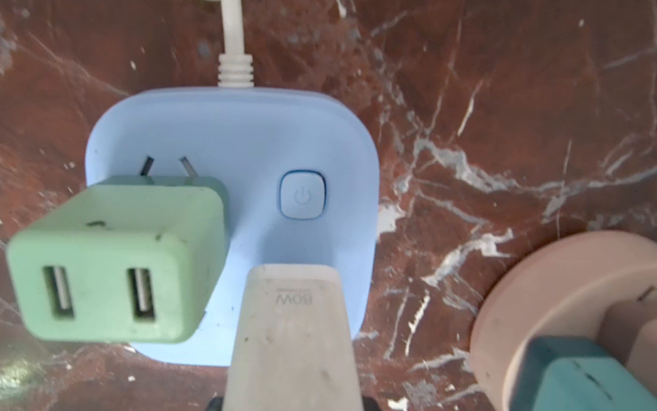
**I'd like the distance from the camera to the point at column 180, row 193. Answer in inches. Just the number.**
3.8

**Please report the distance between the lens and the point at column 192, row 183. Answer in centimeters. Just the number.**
10.6

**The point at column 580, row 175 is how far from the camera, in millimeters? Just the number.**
165

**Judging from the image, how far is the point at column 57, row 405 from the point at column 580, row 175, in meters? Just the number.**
0.269

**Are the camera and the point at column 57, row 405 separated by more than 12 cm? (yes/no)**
yes

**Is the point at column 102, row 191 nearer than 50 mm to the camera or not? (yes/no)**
no

